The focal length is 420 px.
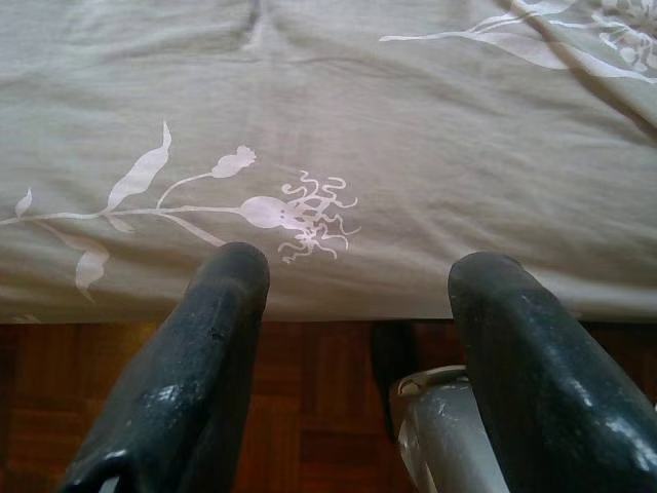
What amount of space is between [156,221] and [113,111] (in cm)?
8.3

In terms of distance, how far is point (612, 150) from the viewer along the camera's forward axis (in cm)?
23.8

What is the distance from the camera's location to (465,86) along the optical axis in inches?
9.95

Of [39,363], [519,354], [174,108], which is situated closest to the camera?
[519,354]

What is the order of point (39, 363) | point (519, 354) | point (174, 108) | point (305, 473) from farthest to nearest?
point (39, 363) → point (305, 473) → point (174, 108) → point (519, 354)

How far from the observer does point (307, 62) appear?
0.268 metres

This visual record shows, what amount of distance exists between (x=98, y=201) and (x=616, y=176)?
32.3cm

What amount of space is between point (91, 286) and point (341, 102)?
0.692 ft

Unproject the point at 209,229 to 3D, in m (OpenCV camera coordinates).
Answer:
(-0.075, -0.010, 0.264)

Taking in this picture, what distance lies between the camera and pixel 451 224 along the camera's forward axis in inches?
9.73

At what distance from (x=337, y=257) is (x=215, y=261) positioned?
0.169 metres

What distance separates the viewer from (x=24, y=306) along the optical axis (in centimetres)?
30.4

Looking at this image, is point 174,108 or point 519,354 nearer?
point 519,354

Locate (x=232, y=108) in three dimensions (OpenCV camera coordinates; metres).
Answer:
(-0.062, -0.090, 0.269)

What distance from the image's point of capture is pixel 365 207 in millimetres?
253

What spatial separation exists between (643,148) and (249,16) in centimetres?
25.8

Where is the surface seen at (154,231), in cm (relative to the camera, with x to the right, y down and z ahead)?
(-11.3, -0.9, 26.9)

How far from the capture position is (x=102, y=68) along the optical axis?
283 millimetres

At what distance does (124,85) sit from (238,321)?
0.273 metres

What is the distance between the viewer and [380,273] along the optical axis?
257mm

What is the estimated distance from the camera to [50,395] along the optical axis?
0.820 m

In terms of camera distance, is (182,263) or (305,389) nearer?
(182,263)

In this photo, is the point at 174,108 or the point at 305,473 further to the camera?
the point at 305,473
